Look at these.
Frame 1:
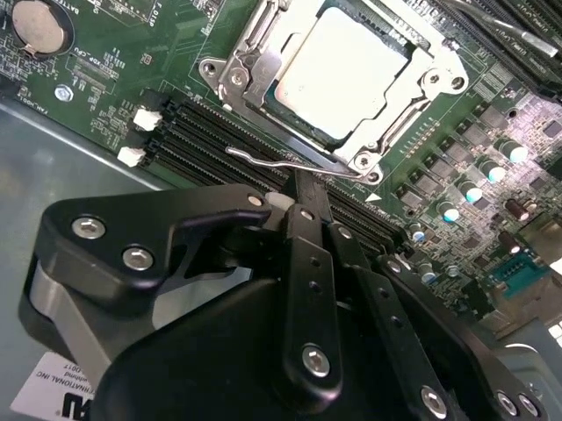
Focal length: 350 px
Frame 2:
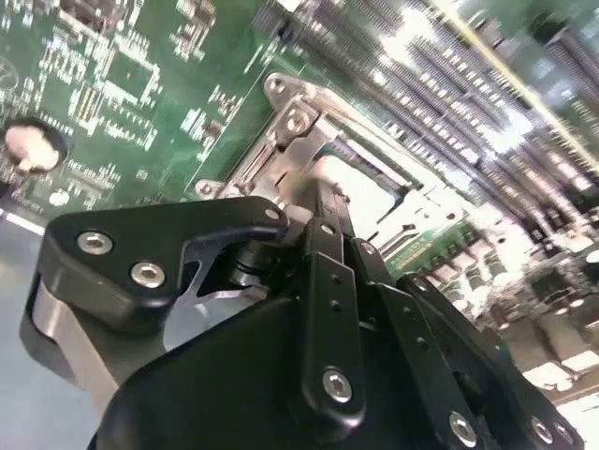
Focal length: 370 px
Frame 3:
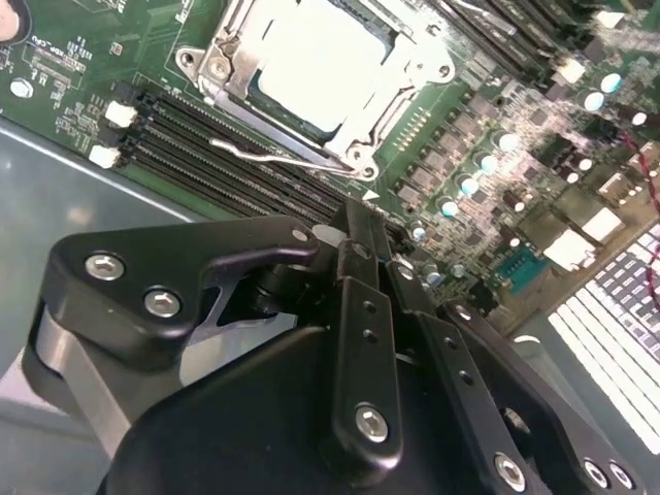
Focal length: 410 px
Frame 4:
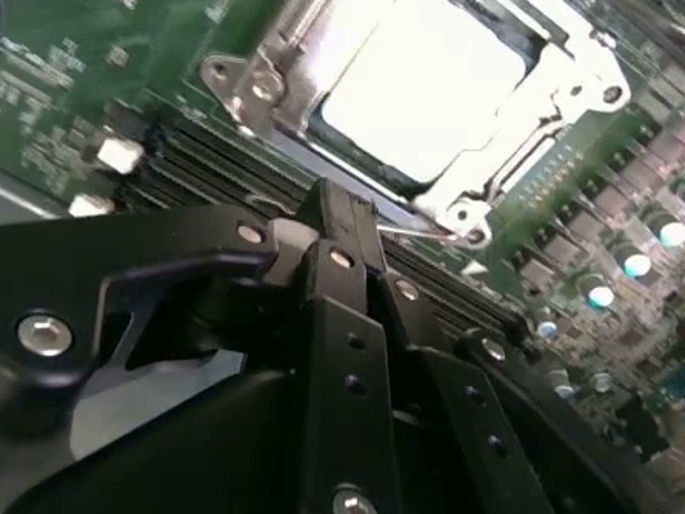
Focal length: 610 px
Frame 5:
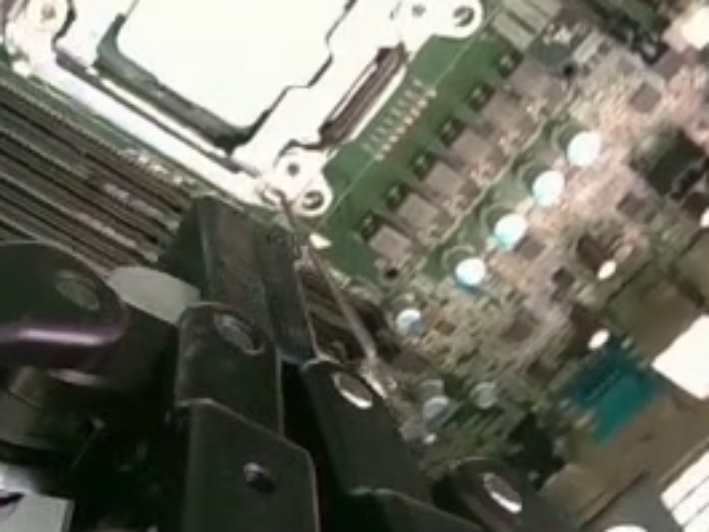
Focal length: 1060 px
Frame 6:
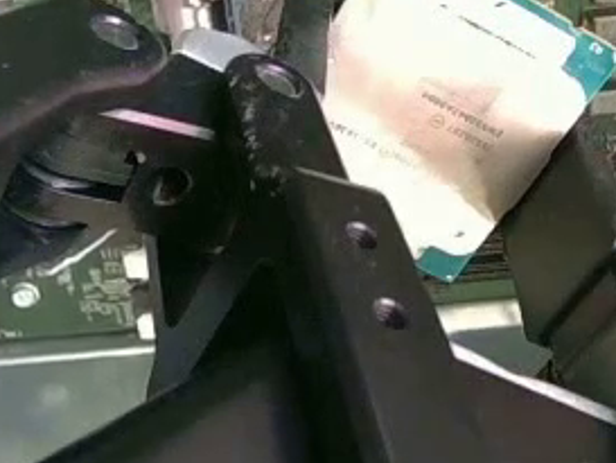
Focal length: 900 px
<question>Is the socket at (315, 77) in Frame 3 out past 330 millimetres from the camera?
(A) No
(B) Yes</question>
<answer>A</answer>
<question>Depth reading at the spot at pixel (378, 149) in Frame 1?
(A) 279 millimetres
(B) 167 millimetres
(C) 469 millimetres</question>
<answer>B</answer>
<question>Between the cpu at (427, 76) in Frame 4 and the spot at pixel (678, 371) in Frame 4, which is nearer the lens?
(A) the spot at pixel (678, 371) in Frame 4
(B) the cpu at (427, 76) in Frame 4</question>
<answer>B</answer>
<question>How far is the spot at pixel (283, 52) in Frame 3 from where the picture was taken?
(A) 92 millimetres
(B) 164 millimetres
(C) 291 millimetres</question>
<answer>B</answer>
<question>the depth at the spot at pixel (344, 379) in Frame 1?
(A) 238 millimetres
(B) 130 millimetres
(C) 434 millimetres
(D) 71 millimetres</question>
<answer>D</answer>
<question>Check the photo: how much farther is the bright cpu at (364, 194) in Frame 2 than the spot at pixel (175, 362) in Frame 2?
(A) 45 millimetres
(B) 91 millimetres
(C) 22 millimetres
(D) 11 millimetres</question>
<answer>B</answer>
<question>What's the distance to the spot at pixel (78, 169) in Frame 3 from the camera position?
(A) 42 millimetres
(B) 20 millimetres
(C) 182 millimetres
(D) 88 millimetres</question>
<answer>C</answer>
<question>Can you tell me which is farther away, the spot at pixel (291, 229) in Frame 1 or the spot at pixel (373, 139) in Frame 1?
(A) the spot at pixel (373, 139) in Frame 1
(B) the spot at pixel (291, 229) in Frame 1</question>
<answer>A</answer>
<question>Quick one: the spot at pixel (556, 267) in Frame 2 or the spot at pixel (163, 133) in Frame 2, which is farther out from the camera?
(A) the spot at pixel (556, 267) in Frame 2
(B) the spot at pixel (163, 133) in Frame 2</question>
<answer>A</answer>
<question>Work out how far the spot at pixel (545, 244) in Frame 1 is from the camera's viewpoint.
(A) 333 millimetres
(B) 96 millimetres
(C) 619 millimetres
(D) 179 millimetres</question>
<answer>D</answer>
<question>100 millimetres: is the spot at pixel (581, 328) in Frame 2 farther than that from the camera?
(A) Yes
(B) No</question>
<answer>A</answer>
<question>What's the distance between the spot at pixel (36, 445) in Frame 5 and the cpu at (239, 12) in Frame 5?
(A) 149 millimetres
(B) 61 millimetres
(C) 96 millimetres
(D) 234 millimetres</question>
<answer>A</answer>
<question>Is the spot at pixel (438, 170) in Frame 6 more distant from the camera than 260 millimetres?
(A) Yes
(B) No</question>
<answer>B</answer>
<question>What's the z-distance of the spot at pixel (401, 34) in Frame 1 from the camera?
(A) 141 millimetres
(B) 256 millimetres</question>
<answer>A</answer>
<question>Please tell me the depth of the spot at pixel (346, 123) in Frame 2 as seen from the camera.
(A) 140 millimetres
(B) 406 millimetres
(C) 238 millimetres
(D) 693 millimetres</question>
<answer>A</answer>
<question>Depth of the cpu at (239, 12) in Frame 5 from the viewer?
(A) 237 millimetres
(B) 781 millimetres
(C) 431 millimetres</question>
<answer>A</answer>
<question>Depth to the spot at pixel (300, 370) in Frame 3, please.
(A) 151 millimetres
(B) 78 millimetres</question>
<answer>B</answer>
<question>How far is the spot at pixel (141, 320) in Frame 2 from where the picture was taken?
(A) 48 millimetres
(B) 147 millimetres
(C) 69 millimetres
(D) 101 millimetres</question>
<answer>C</answer>
